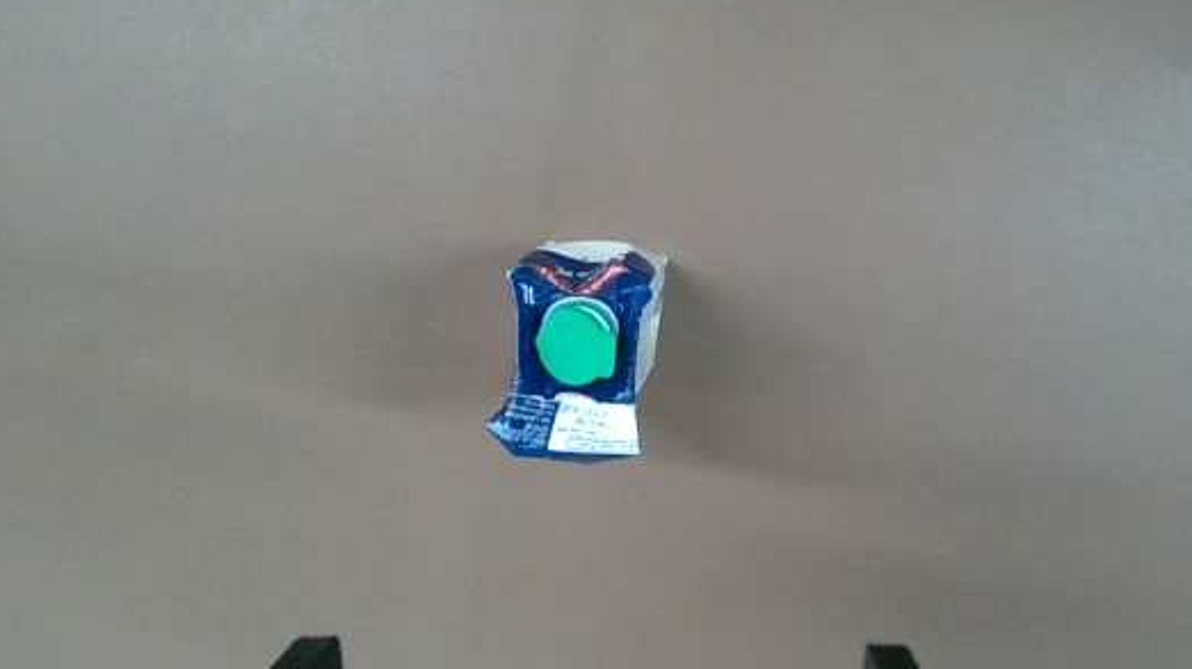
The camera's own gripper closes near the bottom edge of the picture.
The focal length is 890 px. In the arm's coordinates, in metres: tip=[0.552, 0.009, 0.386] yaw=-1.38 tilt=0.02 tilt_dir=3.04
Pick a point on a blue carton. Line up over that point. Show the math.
Blue carton: pixel (590, 295)
Going straight down, the gripper lands at: (642, 425)
Offset right in the image ≈ -0.021 m
Offset up in the image ≈ 0.052 m
Image right, in the arm's axes = (cos(yaw), sin(yaw)) = (cos(-1.38), sin(-1.38)) = (0.190, -0.982)
Image up, in the arm's axes = (-sin(yaw), cos(yaw)) = (0.982, 0.190)
Move = offset right * image right + offset up * image up = -0.021 * (0.190, -0.982) + 0.052 * (0.982, 0.190) = (0.047, 0.031) m
Goal = tip + move = (0.552, 0.009) + (0.047, 0.031) = (0.599, 0.040) m
Length of the move = sqrt(0.047^2 + 0.031^2) = 0.056 m
Lined up before the move (within 0.02 m)? 0.056 >= 0.02, so no
